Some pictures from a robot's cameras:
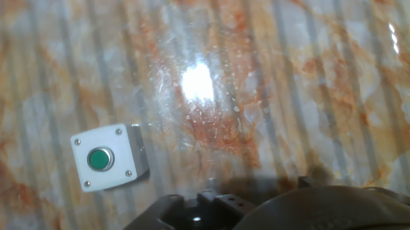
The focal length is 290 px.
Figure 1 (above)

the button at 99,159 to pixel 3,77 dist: 22.6cm
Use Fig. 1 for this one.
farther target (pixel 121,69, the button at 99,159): Pixel 121,69
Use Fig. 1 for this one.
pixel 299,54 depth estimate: 43.7cm
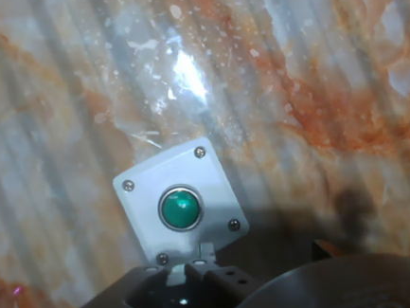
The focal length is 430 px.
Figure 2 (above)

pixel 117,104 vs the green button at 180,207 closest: The green button at 180,207
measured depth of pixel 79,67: 34.6cm
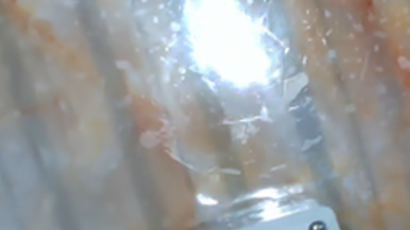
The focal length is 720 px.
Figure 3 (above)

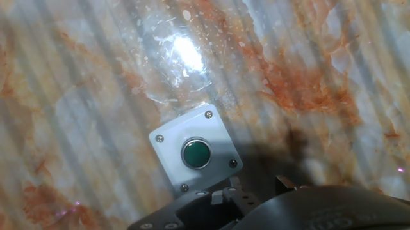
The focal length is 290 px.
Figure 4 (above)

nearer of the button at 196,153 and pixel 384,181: The button at 196,153
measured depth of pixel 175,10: 33.7cm
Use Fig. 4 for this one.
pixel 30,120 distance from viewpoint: 33.4cm
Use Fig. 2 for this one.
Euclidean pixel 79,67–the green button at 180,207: 15.6cm
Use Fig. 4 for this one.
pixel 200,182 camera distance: 27.4cm
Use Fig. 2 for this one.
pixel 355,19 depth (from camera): 35.3cm
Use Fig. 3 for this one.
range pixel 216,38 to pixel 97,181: 9.6cm
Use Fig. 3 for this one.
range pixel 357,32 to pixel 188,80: 9.0cm
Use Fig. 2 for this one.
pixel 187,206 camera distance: 27.0cm
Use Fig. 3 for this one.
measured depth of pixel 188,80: 37.6cm
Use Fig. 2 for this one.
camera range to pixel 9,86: 34.5cm
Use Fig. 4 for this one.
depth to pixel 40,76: 33.2cm
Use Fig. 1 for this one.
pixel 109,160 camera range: 35.3cm
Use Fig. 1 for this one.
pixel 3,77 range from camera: 43.8cm
